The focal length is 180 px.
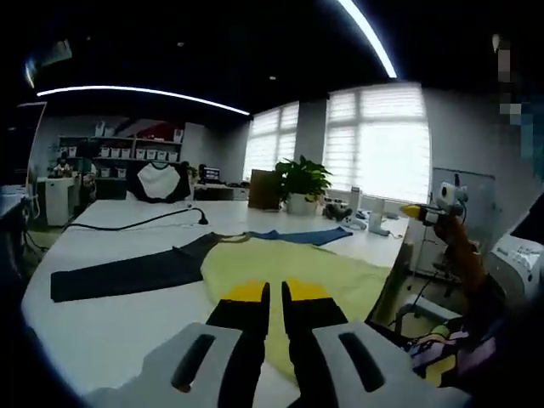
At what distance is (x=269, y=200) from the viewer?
46.93 inches

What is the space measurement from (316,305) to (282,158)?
3.650 m

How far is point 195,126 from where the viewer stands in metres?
4.700

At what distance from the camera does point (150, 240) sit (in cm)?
37.9

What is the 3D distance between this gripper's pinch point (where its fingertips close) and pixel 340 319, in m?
0.068

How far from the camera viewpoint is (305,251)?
47.6 centimetres

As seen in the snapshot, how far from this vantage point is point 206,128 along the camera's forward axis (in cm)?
493.0

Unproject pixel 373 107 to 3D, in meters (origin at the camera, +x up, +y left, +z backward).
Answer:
(1.437, -1.452, -2.171)

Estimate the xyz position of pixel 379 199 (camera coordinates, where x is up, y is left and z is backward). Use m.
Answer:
(0.016, -0.650, -1.020)

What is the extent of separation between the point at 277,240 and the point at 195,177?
10.100 ft

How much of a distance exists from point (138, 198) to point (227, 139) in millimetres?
4914

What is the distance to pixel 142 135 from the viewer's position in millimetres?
3702

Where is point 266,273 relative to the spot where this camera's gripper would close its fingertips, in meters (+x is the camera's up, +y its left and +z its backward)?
(-0.092, 0.021, -0.212)

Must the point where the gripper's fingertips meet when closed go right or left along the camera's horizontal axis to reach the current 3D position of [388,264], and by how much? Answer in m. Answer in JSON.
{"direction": "right", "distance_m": 0.309}

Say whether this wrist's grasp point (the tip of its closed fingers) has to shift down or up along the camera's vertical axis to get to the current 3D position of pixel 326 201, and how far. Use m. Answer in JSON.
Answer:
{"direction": "up", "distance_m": 0.056}

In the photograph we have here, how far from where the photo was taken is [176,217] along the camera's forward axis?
25.86 inches

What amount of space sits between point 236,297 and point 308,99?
3.617 metres

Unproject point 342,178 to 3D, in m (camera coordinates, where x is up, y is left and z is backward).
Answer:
(0.366, -0.996, -2.622)

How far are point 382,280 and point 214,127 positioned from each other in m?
5.896

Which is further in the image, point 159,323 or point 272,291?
point 272,291

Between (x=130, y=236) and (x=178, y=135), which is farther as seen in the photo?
(x=178, y=135)

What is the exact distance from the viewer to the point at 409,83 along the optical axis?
1.673m

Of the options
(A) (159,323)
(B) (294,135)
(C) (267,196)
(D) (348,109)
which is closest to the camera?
(A) (159,323)

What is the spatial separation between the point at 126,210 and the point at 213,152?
16.531 feet

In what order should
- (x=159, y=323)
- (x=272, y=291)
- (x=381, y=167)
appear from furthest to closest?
(x=381, y=167) → (x=272, y=291) → (x=159, y=323)

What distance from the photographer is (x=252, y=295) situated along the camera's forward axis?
8.5 centimetres

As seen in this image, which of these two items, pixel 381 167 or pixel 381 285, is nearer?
pixel 381 285
